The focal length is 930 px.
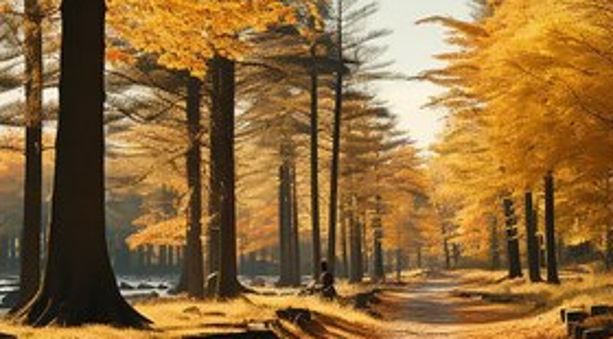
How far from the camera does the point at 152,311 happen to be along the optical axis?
658 inches

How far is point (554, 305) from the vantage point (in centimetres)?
2218

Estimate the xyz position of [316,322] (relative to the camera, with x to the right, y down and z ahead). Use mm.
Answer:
(198, 3049, 18513)

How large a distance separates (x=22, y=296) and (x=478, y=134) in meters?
16.8

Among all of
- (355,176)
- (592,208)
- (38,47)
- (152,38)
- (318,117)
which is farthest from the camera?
(355,176)

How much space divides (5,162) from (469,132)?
56054 millimetres

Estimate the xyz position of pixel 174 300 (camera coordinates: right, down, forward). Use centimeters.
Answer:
(-312, 315, 2263)

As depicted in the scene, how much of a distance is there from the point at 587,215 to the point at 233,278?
9496 millimetres

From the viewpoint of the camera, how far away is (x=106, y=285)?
13.2 metres

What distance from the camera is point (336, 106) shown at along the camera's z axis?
1344 inches

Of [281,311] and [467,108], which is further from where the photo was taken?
[467,108]

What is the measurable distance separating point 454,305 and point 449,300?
3.03 meters

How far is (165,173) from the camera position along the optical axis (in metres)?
27.5

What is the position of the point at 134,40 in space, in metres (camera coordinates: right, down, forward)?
(-2.86, -2.16, 16.59)

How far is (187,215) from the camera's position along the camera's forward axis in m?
24.9

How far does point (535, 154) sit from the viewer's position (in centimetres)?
2352

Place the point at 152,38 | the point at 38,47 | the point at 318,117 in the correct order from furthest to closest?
the point at 318,117 > the point at 38,47 > the point at 152,38

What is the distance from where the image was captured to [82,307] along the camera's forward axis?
1288cm

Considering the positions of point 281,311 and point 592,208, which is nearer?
point 281,311

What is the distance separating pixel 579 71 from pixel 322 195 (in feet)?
99.5

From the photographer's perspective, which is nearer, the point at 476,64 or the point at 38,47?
the point at 38,47

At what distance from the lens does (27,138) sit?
21.4 metres

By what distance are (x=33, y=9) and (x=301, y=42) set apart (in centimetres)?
1069
